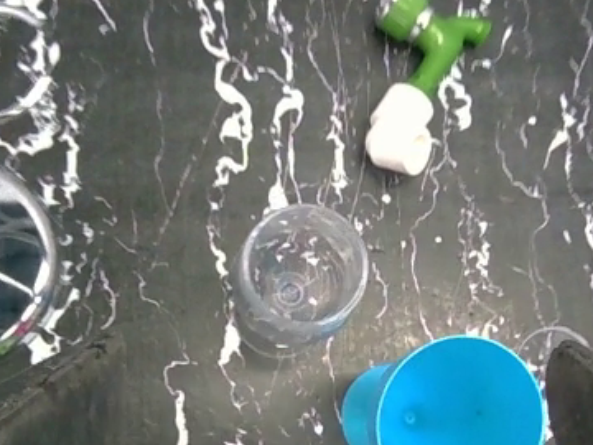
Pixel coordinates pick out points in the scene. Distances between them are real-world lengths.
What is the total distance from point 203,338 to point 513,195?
0.836ft

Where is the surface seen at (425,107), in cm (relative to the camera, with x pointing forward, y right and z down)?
(51.2, 9.3, -8.2)

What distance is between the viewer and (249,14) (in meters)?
0.56

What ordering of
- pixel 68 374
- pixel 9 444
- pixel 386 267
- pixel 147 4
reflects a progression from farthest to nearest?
pixel 147 4, pixel 386 267, pixel 68 374, pixel 9 444

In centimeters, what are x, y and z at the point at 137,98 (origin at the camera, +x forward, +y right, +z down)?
(53.1, -11.4, -8.9)

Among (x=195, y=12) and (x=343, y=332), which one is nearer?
(x=343, y=332)

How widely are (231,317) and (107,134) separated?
158 millimetres

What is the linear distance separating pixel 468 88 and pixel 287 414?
285 mm

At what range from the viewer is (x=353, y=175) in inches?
20.90

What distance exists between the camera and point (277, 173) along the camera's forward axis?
1.727 feet

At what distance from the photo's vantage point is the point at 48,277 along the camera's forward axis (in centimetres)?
48.2

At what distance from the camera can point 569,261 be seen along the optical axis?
52.9 centimetres

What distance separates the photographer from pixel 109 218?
1.667ft

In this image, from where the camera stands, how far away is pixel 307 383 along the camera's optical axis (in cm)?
49.2

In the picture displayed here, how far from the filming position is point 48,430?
0.367ft

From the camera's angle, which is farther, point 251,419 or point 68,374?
point 251,419

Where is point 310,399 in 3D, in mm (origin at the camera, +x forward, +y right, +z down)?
(489, 10, 123)

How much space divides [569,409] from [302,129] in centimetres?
42.2

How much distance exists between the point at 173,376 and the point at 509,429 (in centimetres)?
23.2

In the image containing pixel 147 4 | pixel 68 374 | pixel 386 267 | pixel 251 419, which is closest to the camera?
pixel 68 374

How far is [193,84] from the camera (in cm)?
53.7

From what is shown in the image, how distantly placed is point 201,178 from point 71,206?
0.300 ft

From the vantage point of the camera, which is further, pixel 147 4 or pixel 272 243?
pixel 147 4
